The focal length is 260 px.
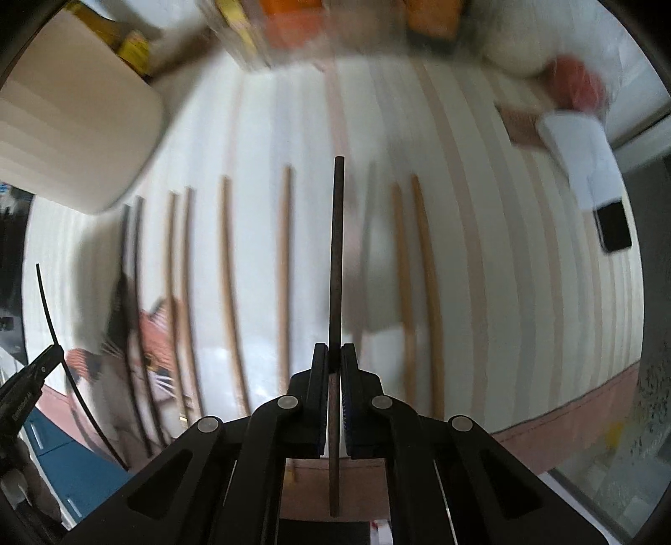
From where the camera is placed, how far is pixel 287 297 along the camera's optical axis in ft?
0.528

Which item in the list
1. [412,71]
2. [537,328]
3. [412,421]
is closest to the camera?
[412,421]

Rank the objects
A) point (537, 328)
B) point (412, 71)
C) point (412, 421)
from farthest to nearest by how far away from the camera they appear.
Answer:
point (412, 71) → point (537, 328) → point (412, 421)

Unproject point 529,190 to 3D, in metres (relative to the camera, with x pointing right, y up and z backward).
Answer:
(0.152, 0.074, -0.151)

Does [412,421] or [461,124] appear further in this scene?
[461,124]

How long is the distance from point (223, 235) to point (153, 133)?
150 mm

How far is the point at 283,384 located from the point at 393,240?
4.57 inches

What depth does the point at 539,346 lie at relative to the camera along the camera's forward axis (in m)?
0.144

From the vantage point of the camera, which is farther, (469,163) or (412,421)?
(469,163)

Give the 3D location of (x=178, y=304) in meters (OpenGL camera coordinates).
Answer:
(-0.116, -0.014, -0.167)

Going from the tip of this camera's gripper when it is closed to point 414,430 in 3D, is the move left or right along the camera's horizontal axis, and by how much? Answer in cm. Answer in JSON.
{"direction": "right", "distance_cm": 2.1}

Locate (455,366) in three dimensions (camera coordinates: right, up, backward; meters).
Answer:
(0.078, -0.053, -0.149)

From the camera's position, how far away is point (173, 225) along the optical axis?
0.172 m

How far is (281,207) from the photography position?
0.542 ft

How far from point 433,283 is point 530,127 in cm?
18.7

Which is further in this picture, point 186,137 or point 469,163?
point 186,137

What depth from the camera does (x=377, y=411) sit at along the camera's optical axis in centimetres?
7.0

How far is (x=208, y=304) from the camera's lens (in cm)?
16.5

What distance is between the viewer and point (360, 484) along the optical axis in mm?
147

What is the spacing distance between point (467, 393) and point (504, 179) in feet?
0.518

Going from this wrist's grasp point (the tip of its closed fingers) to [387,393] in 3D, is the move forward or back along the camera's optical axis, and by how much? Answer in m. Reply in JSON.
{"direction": "forward", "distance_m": 0.023}

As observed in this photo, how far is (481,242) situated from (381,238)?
0.070 m

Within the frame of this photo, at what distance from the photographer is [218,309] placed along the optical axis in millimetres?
164

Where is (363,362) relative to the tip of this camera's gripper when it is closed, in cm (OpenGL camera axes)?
(1.6, -1.1, -2.5)

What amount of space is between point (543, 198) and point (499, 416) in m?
0.173

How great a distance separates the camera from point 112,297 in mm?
173

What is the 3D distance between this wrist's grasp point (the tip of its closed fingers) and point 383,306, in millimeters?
45
